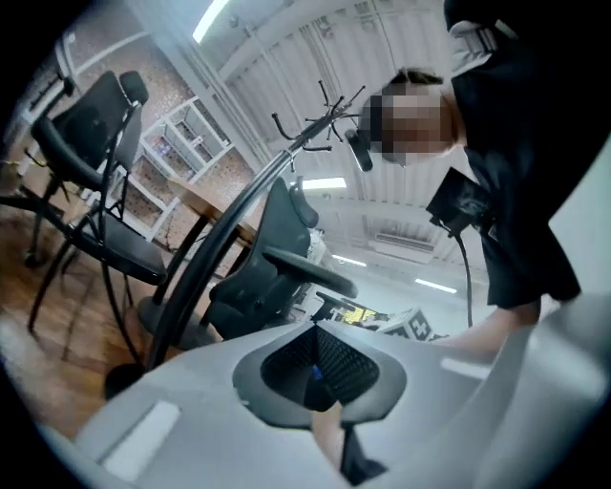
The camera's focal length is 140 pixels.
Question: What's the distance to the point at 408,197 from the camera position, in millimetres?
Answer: 2327

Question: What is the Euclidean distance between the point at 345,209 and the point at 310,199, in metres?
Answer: 0.993

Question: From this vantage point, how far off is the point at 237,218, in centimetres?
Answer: 34.1

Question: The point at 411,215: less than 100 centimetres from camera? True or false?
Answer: False.

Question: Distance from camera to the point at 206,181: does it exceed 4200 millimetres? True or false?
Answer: False.

